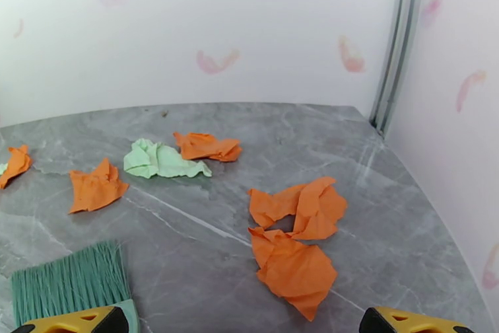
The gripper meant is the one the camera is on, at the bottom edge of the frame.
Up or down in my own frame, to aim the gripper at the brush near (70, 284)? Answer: down
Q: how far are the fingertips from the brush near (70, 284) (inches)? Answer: 7.1
